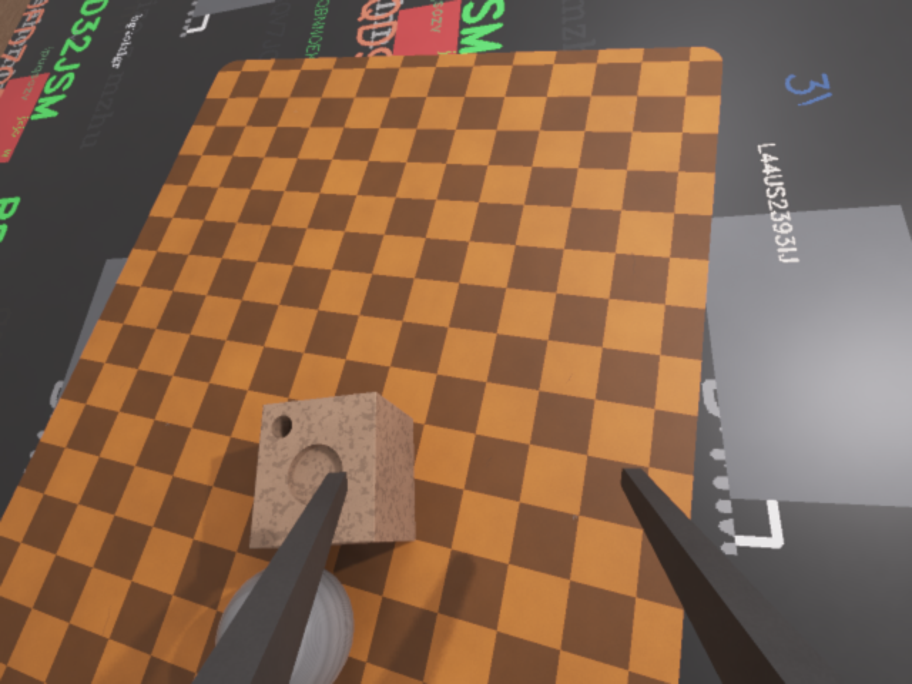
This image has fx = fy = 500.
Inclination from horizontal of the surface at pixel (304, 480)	0 deg
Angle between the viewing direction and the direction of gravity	25 deg
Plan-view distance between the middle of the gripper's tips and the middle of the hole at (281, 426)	10 centimeters
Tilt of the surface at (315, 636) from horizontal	52 deg
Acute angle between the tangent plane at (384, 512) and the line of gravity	0 deg
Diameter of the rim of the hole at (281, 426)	1 centimeter
